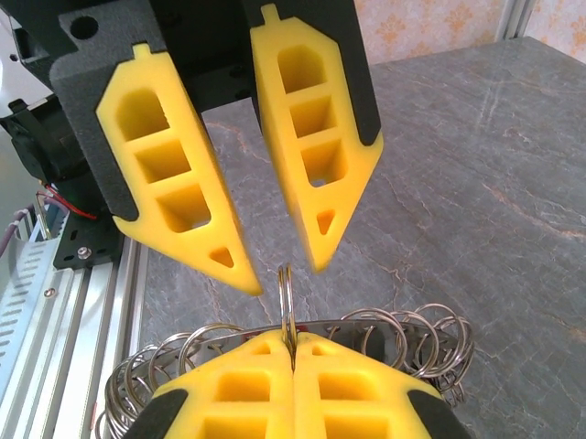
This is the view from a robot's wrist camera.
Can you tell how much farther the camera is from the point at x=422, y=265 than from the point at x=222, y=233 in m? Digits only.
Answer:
0.255
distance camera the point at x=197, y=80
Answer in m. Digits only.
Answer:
0.123
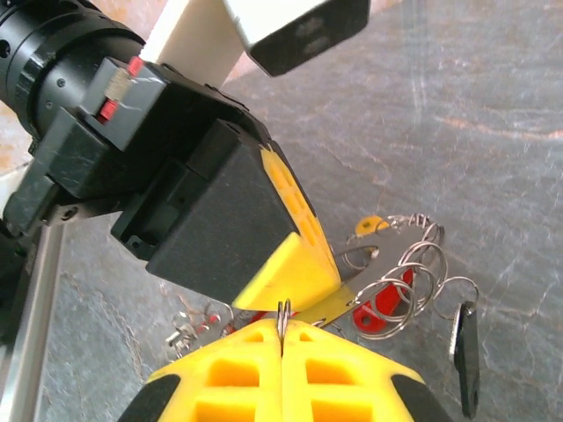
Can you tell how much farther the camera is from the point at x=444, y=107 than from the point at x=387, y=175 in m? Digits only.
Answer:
0.049
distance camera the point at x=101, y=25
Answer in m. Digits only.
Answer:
0.129
